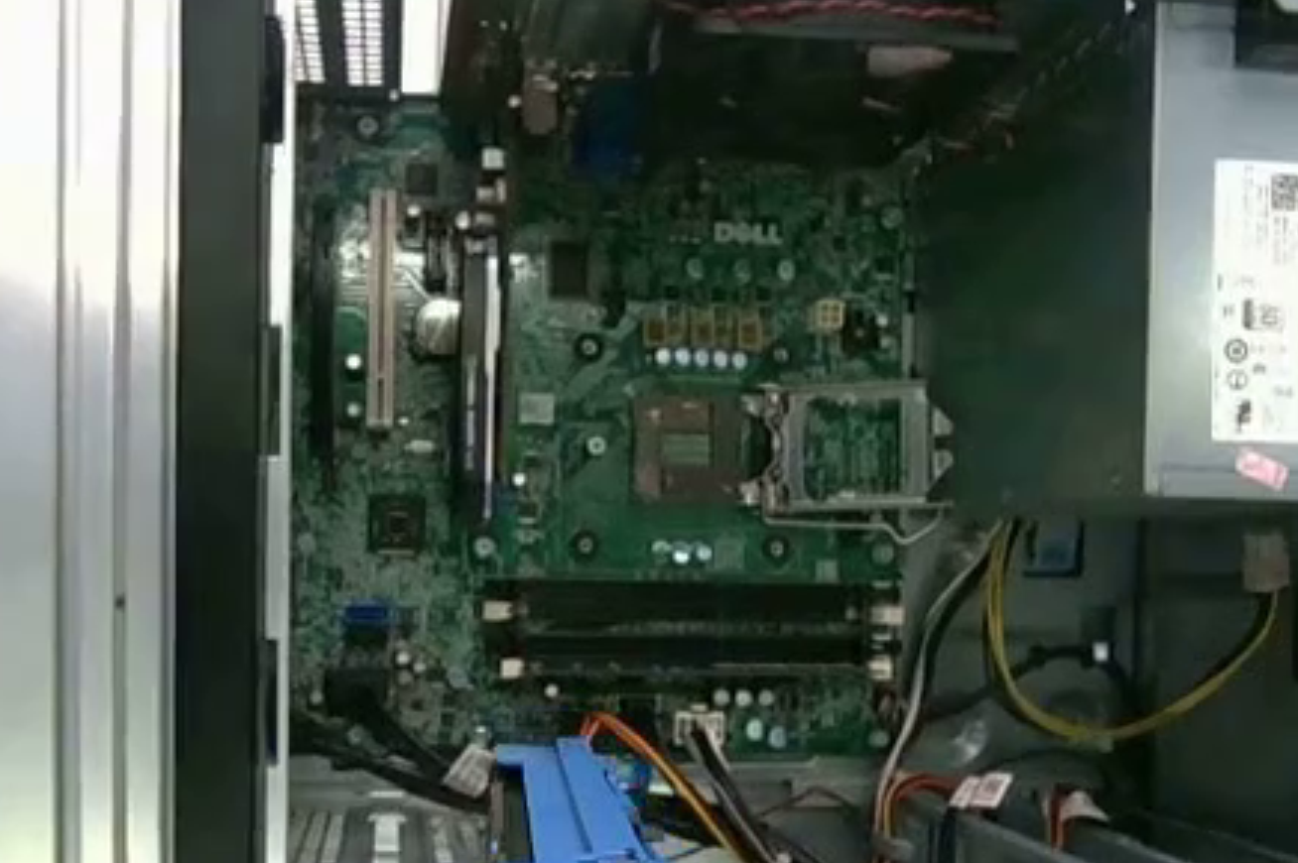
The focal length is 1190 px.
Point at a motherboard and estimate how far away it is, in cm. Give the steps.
Location: (611, 450)
Edge pixels: (607, 710), (618, 171)
Size in pixels = √((618 − 607)² + (710 − 171)²) = 539 px
Actual size ≈ 20.5 cm
Distance = focal length × actual size / size in pixels = 1190 × 20.5 / 539 = 45.3 cm
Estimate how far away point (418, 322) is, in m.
0.435
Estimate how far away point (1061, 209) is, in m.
0.366
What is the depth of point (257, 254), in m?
0.282
